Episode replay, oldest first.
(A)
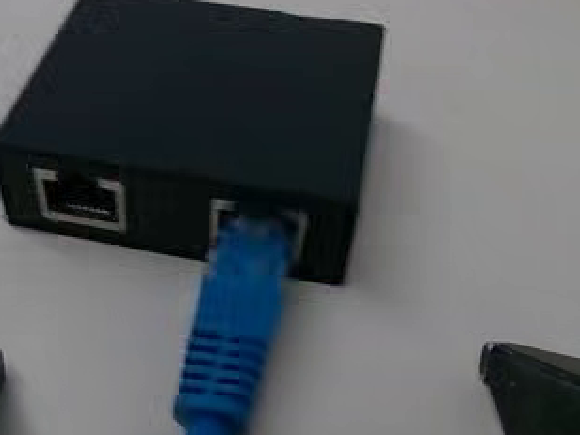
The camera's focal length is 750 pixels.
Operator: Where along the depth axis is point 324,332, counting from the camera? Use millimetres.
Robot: 117 millimeters
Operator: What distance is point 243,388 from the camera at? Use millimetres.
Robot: 97 millimeters
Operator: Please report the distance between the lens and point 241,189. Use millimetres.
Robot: 110 millimeters
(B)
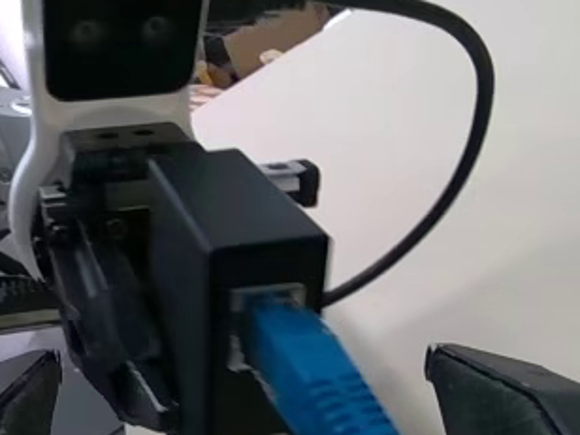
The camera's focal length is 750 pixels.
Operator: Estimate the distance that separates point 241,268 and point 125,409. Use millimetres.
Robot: 51 millimeters
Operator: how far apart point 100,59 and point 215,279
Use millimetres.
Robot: 80 millimeters
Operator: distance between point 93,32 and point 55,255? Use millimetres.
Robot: 52 millimeters
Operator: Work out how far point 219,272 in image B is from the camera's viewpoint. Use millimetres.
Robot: 115 millimeters
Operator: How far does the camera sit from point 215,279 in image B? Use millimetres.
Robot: 115 millimeters
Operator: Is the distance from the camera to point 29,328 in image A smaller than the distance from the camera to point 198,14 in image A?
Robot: Yep
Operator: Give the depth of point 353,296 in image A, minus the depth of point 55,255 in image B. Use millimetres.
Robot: -50 millimeters
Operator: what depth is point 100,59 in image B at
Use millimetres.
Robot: 172 millimeters
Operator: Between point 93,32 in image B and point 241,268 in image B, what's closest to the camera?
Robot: Point 241,268 in image B
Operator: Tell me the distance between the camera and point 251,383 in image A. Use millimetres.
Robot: 97 millimeters
